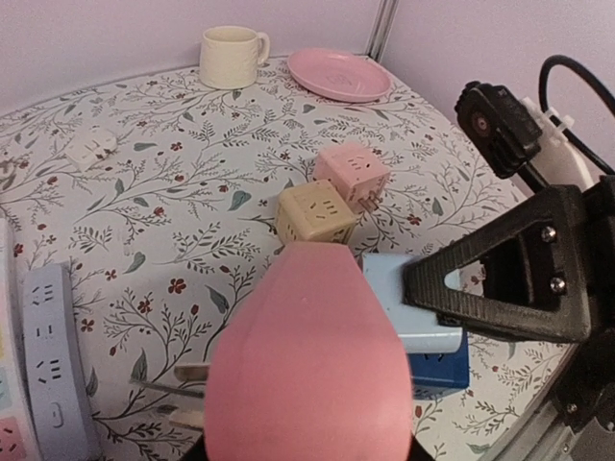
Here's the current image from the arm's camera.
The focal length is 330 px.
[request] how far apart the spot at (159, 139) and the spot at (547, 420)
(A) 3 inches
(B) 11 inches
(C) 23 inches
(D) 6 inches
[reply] C
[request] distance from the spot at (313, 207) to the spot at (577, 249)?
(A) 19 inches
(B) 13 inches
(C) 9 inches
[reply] C
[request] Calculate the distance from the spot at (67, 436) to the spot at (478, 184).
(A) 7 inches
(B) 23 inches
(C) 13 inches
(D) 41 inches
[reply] B
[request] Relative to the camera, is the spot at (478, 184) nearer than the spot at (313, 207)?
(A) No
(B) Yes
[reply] A
